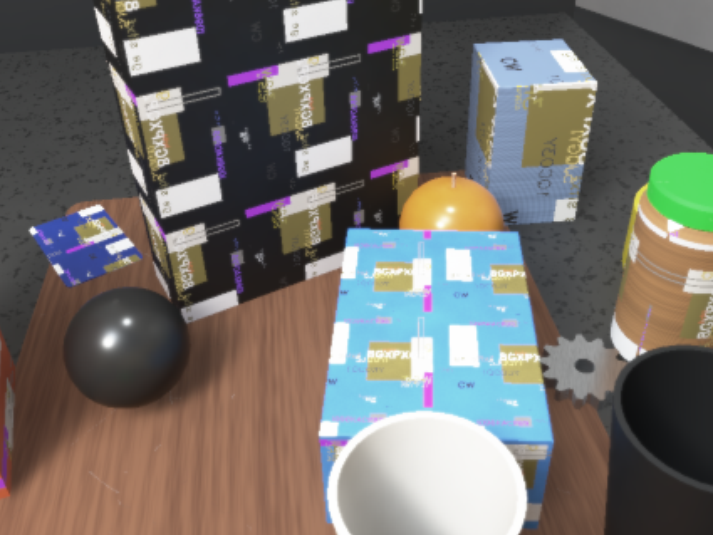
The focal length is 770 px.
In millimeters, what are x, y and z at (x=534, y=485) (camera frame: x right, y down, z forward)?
(82, 100, 354)

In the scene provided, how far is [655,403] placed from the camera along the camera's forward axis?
345mm

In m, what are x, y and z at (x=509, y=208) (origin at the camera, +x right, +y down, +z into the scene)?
(0.113, -0.044, 0.563)

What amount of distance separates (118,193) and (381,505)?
0.39 meters

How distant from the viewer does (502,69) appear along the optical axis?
20.58 inches

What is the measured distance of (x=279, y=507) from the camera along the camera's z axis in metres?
0.39

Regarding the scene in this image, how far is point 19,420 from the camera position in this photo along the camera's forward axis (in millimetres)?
442

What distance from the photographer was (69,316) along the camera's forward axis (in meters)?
0.51

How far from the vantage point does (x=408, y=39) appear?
0.46 meters

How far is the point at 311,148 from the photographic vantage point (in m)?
0.47

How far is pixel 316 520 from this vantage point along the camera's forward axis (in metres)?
0.38
